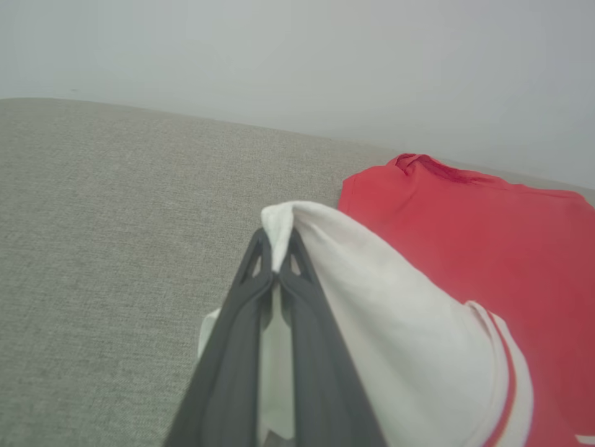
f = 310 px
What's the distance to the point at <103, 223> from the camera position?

22.4 cm

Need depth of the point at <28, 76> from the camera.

53.5 cm

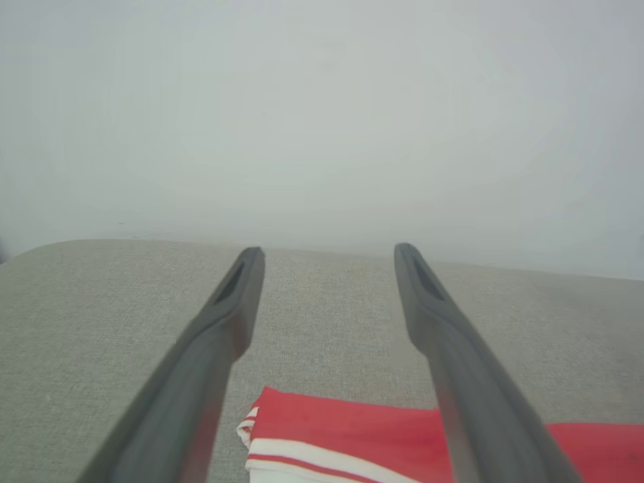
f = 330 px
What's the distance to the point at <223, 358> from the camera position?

7.7 cm

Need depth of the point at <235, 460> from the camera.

22.7 cm

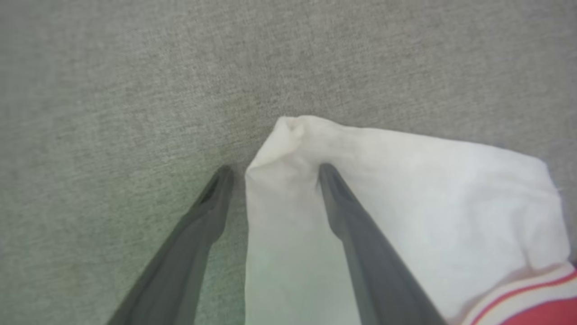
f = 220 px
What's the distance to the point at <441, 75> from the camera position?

9.9 cm

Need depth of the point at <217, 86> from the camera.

9.6 cm

